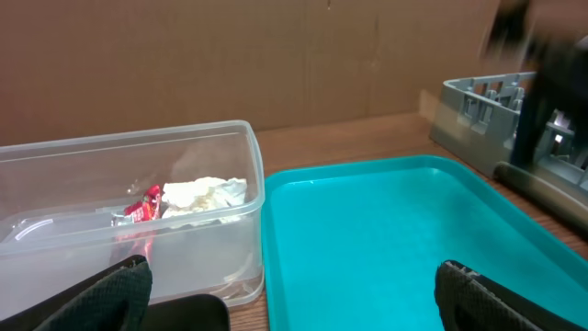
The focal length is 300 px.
Sideways distance, fingertips to the teal tray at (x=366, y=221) in cm? Round it. Reply in plain English.
9 centimeters right, approximately.
Project the fingertip-to-teal tray vector onto the approach axis: how long is it in cm? Round it. Reply in plain English.
23 centimeters from the fingertips.
